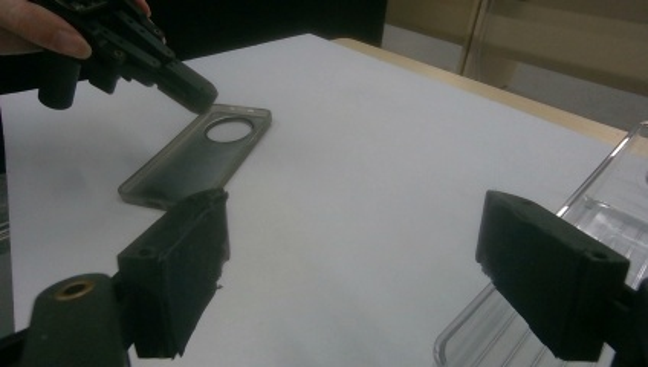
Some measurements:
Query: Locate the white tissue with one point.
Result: not in frame
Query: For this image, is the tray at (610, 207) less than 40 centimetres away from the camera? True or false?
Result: true
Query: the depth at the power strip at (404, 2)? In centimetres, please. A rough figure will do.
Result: not visible
